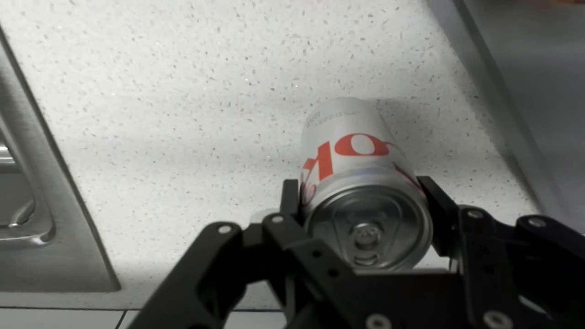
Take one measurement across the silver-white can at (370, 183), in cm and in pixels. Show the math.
True size ≈ 5.2 cm
Opposite edges: (300, 199), (414, 174)
Size in pixels = √((414 − 300)² + (199 − 174)²) = 117 px
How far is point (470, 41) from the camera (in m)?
0.217
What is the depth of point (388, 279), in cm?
9.0
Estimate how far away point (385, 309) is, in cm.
7.2
